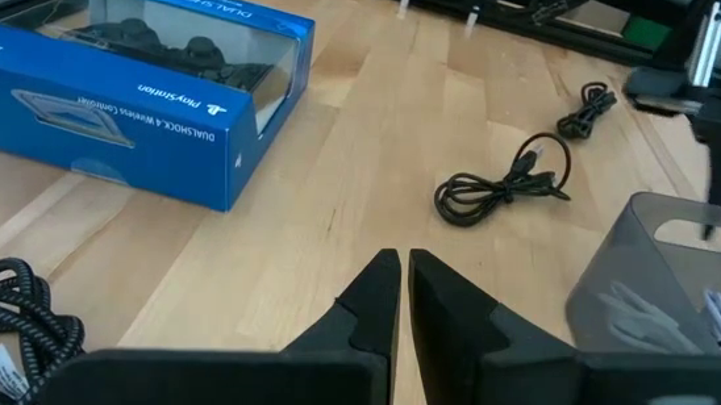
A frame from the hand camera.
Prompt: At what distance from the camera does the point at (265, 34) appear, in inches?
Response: Depth: 13.3 in.

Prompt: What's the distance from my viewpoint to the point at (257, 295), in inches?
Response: 9.3 in, roughly.

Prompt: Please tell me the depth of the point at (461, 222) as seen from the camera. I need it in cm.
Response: 31.1 cm from the camera.

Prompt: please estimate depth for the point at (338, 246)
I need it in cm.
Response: Estimated at 27.6 cm.

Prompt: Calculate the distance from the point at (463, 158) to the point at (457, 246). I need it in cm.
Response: Somewhere around 11.1 cm.

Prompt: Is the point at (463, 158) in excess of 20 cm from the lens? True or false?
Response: true

